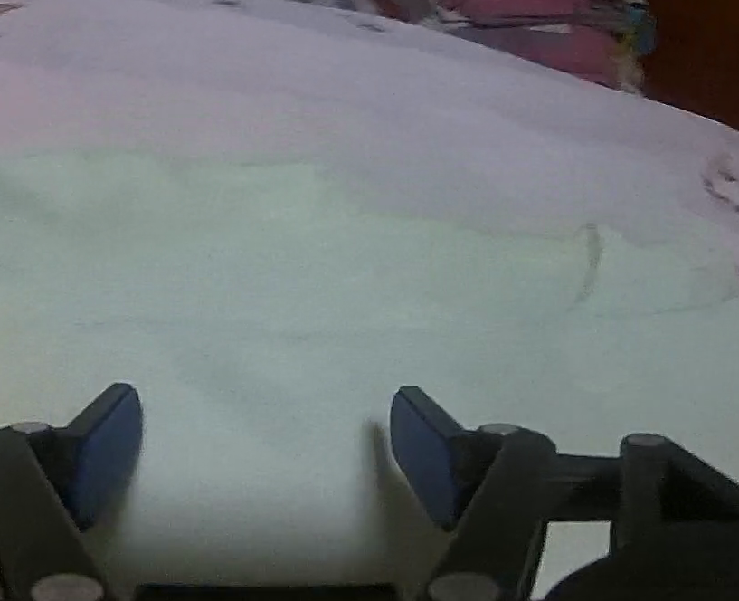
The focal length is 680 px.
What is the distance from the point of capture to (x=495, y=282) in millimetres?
264

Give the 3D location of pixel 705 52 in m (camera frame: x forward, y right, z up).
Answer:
(1.283, 0.761, 0.520)

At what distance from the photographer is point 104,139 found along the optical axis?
233 mm

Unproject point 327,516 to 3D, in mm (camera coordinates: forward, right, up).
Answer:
(165, -9, -55)

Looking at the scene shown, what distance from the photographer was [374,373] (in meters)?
0.206

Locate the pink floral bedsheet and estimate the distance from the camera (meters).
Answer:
(194, 61), 0.299 meters

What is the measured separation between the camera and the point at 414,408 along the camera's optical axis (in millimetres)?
145

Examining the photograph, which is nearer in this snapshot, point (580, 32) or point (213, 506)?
point (213, 506)

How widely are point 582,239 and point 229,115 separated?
0.580ft

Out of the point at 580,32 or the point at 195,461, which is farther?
the point at 580,32

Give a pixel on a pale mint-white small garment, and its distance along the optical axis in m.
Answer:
(194,260), 0.209 m

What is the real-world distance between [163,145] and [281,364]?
0.108 metres

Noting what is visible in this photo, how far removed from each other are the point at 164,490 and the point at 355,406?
6.3 cm

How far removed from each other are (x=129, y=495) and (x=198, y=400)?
0.035 m

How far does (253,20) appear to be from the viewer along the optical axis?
36.2cm

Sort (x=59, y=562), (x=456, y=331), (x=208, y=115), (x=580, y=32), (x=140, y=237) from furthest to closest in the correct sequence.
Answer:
(x=580, y=32) > (x=208, y=115) > (x=456, y=331) > (x=140, y=237) > (x=59, y=562)

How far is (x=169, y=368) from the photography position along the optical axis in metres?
0.177

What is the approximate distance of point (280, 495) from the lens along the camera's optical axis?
16.4cm

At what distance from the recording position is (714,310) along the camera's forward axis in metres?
0.325
